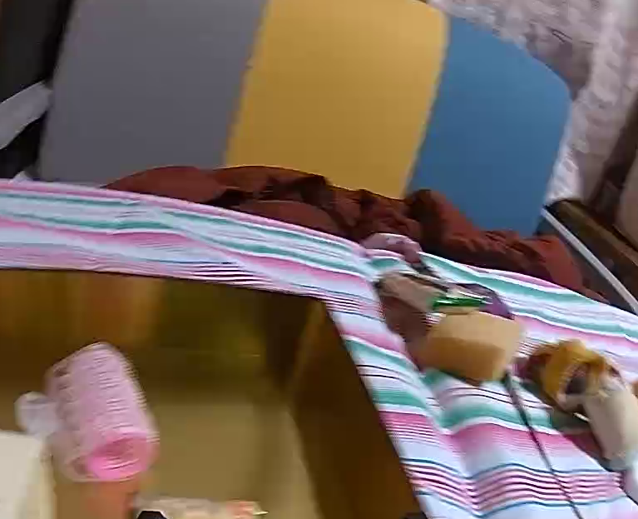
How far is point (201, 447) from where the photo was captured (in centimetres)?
24.5

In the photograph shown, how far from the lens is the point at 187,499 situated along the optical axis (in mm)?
196

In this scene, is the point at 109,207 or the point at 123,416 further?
the point at 109,207

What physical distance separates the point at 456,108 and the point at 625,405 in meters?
0.841

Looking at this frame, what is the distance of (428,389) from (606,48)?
4.045 feet

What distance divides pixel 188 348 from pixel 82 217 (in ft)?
0.659

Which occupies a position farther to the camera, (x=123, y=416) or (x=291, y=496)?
(x=291, y=496)

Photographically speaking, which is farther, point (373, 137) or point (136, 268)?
point (373, 137)

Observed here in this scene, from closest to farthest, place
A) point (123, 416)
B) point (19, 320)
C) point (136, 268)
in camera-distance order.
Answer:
point (123, 416) < point (19, 320) < point (136, 268)

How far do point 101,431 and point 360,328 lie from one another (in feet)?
0.755

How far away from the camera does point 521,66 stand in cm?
109.4

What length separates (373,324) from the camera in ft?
1.327

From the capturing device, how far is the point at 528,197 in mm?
1164

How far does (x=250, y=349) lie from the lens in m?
0.319

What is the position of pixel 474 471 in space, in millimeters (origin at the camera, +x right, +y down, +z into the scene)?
(104, 133, 300)

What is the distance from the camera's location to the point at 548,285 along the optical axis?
63.4cm

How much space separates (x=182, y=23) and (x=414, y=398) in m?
0.867

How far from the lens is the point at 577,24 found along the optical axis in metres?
1.113

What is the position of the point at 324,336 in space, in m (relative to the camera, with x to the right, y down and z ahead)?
(0.003, 0.046, 0.301)

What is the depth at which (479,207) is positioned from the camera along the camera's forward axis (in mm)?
1137

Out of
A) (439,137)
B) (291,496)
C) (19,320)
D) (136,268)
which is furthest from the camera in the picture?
(439,137)

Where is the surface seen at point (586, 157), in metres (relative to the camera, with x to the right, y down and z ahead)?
(0.783, -0.343, 1.355)

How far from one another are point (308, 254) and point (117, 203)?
189mm
